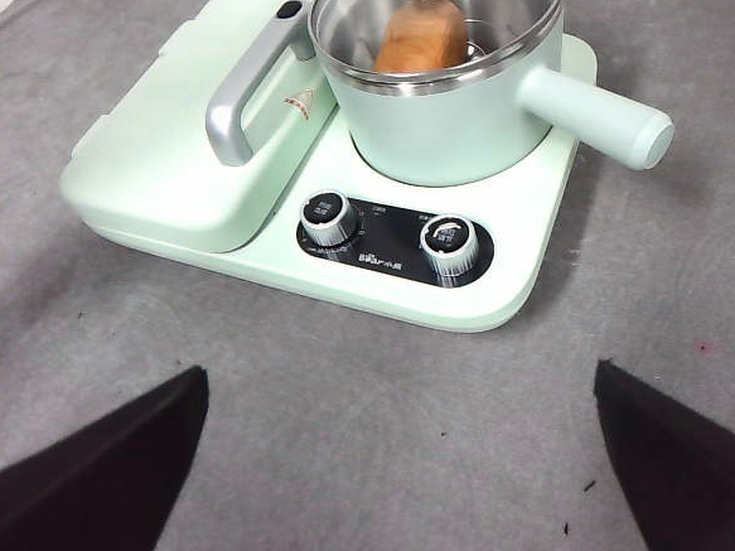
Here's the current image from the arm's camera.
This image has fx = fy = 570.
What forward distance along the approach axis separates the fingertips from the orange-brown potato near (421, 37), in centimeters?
26.0
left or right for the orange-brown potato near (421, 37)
right
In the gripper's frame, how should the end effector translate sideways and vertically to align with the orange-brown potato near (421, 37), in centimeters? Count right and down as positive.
(1.2, -6.6)
